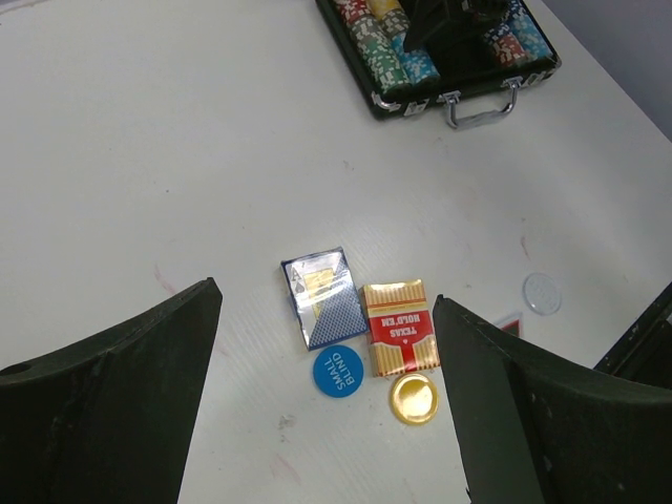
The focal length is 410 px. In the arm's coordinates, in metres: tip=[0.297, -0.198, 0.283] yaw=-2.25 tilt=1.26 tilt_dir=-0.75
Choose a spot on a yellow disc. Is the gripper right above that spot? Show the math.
Yellow disc: at (414, 398)
Spot straight below the gripper: (272, 377)
Error right in the image ≈ 0.140 m
Error up in the image ≈ -0.018 m
Image right, in the arm's axes = (cos(yaw), sin(yaw)) = (cos(-2.25), sin(-2.25)) = (-0.628, -0.778)
Image up, in the arm's axes = (-sin(yaw), cos(yaw)) = (0.778, -0.628)
Move = error right * image right + error up * image up = 0.140 * (-0.628, -0.778) + (-0.018) * (0.778, -0.628) = (-0.102, -0.098) m
New position = tip + move = (0.297, -0.198) + (-0.102, -0.098) = (0.195, -0.296) m
Length of the move = sqrt((-0.102)^2 + (-0.098)^2) = 0.141 m
Lined up (within 0.02 m)? 0.141 >= 0.02, so no
